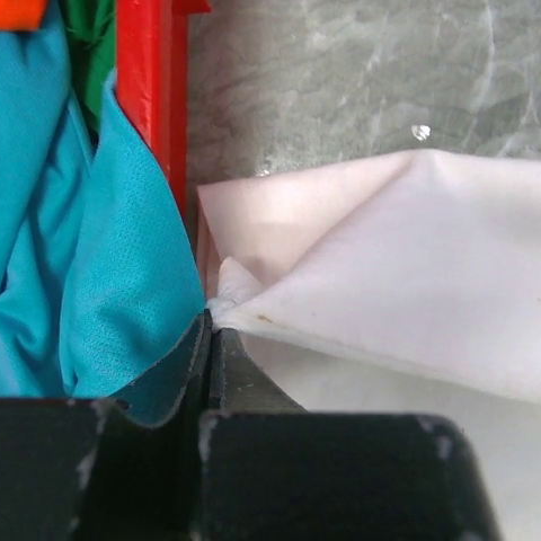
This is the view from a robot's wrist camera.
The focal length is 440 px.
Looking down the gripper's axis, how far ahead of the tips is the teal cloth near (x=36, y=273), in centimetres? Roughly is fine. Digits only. 5
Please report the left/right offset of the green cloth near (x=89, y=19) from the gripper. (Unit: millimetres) left 60
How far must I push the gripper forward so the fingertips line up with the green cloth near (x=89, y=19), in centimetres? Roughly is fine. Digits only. 13
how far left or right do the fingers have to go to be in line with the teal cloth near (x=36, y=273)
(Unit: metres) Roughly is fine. left 0.09
